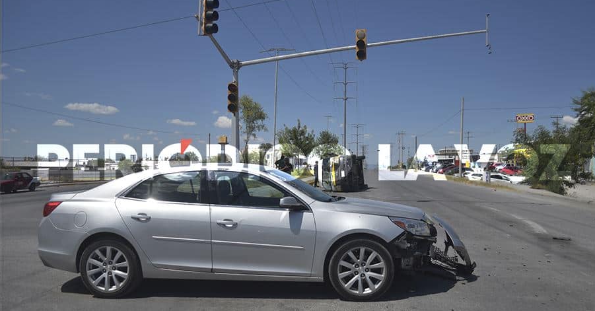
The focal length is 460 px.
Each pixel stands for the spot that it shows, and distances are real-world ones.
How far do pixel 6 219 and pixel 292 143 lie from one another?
4827 centimetres

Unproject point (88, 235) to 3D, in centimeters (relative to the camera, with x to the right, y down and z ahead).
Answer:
(-234, 90, 526)

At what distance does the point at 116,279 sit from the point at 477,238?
6867 millimetres

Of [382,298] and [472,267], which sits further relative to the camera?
[472,267]

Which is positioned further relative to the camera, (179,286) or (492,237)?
(492,237)

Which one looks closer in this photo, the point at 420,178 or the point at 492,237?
the point at 492,237

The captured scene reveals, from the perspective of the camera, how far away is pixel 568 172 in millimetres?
27354

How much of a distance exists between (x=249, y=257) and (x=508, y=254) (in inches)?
188

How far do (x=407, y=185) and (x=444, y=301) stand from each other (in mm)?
28628

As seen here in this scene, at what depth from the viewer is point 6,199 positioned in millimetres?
21436

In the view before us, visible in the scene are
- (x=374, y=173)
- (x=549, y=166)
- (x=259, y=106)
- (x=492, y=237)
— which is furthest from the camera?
(x=374, y=173)

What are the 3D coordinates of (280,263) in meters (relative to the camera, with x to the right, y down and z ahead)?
(-0.19, 1.18, 5.06)

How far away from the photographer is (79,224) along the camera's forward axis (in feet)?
17.4

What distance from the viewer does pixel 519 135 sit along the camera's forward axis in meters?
32.2

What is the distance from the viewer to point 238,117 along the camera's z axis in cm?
1590

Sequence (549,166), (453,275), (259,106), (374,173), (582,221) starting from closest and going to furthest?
(453,275), (582,221), (549,166), (259,106), (374,173)

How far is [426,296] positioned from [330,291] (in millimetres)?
1101

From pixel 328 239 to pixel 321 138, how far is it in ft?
221

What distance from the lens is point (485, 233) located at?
987 cm

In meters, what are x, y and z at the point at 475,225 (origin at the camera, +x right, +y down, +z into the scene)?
(4.34, 1.70, 11.14)

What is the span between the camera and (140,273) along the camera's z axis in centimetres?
523

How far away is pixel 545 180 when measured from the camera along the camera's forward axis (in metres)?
28.0

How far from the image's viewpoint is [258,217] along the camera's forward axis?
5097 millimetres
